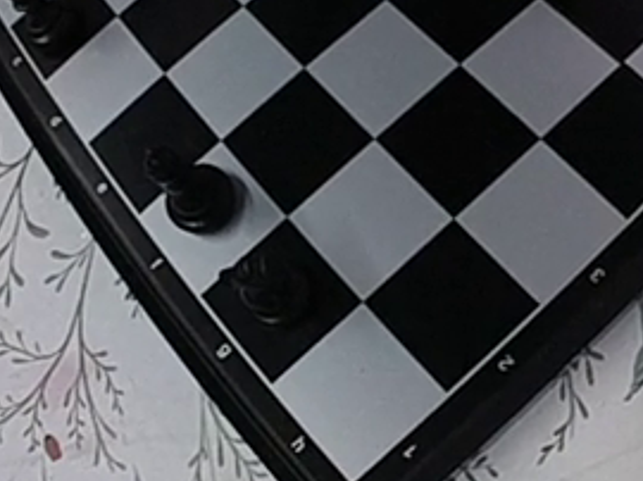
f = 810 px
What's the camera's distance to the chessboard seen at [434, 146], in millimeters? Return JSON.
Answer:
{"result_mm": 217}
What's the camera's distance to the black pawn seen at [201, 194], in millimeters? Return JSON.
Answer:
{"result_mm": 209}
